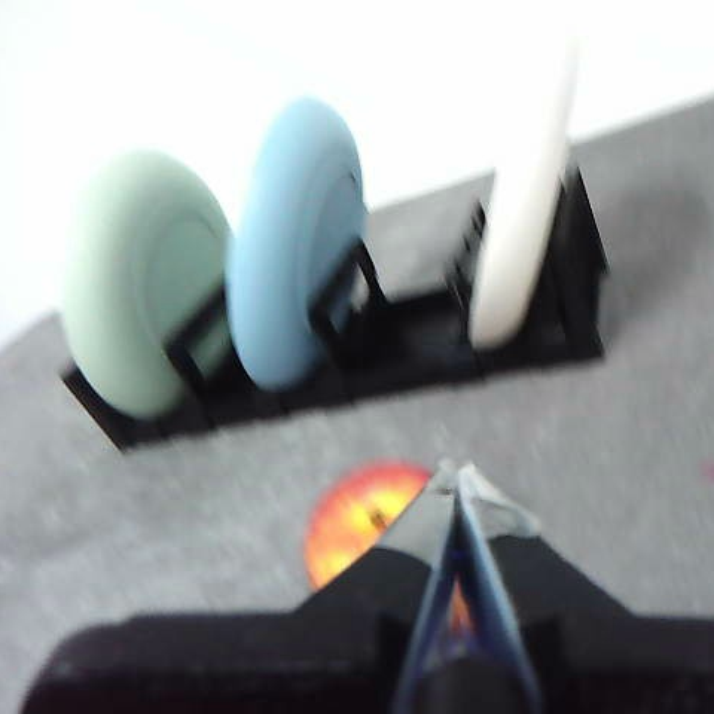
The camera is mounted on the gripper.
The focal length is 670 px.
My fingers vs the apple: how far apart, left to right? left by 1.7 in
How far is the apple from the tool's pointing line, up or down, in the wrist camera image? down by 3.6 in
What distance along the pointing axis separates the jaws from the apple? ~4.7 in
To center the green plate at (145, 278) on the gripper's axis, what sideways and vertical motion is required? left by 8.3 in / down by 1.7 in
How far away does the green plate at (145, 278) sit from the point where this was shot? ~17.9 in
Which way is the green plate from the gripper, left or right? left
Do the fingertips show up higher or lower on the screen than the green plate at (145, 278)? lower
